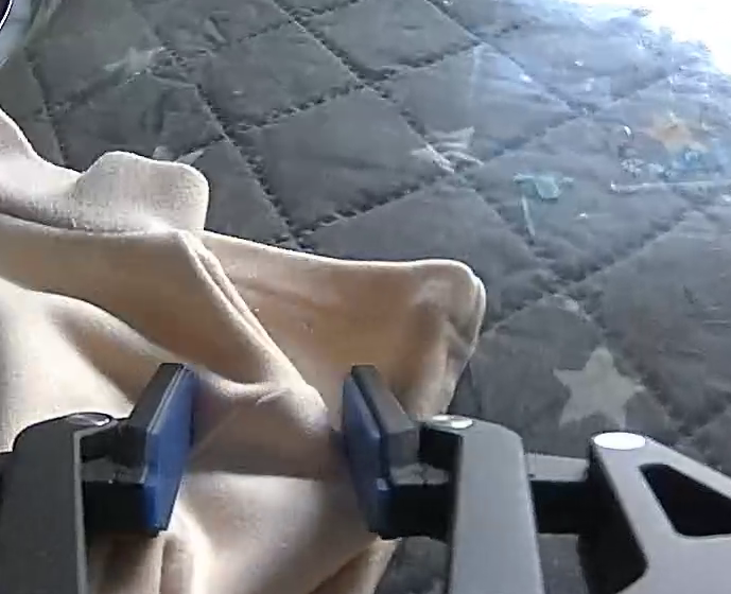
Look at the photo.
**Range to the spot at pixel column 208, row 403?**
14.7 cm from the camera.

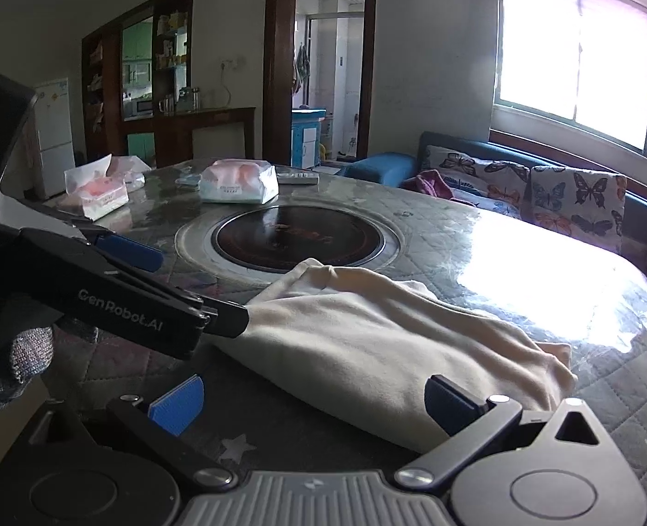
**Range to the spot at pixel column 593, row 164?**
178.6 cm from the camera.

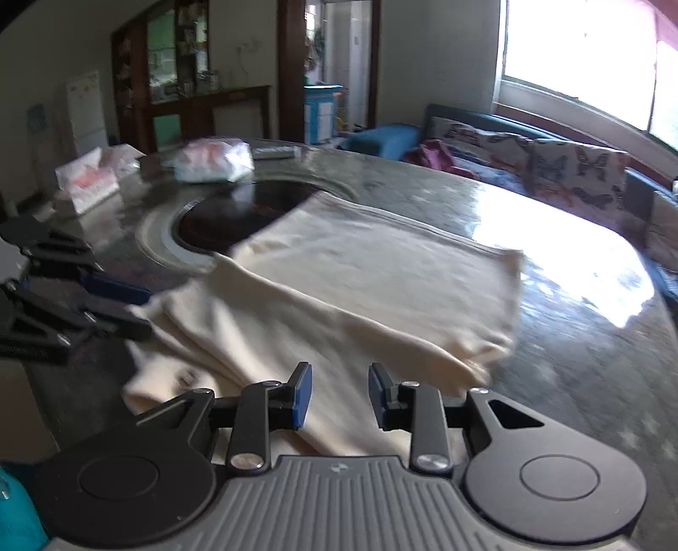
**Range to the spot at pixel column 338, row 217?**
38.9 cm from the camera.

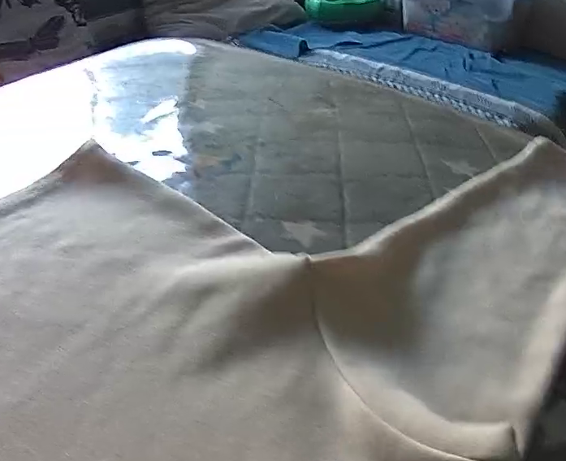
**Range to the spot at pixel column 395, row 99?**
48.2 cm from the camera.

